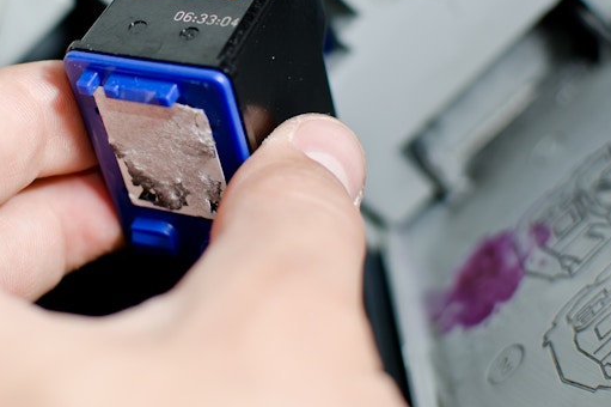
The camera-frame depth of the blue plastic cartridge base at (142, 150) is 20.7 centimeters.
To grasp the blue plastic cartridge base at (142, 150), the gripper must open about 3.3 centimeters.
